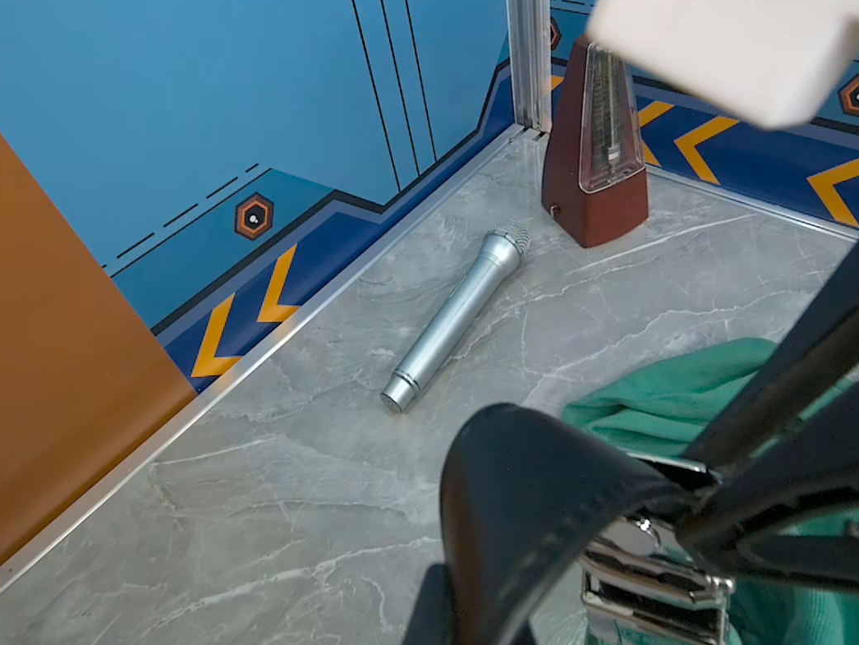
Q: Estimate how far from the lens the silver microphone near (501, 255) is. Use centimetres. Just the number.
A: 59
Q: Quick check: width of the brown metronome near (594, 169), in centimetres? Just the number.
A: 10
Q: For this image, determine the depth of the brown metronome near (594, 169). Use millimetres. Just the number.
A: 591
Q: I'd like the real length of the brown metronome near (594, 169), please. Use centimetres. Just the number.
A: 21
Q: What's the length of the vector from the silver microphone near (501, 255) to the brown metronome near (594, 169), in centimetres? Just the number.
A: 13
